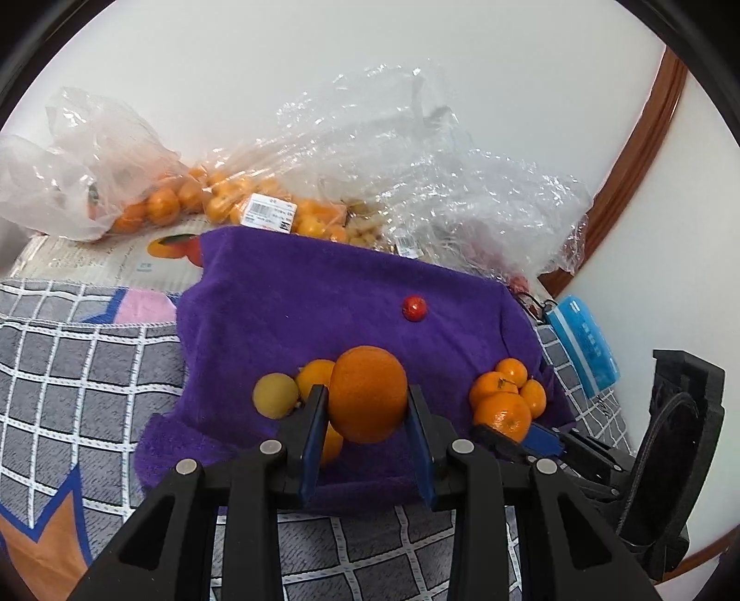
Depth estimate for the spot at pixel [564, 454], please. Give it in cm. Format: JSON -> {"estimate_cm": 15.6}
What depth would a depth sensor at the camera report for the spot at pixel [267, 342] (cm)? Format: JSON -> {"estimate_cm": 19.0}
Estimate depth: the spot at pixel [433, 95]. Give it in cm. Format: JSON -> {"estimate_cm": 28.1}
